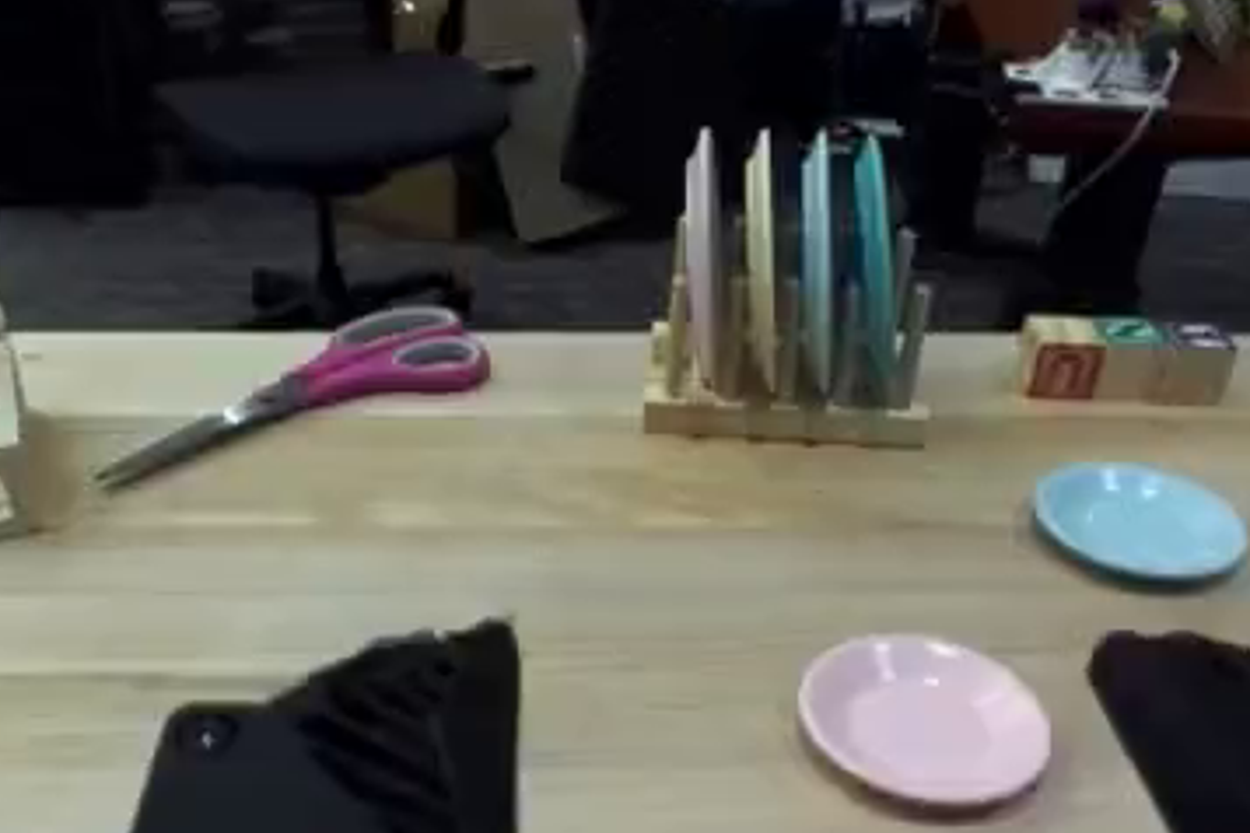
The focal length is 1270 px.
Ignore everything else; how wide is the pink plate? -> around 79 mm
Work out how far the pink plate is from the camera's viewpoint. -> around 421 mm
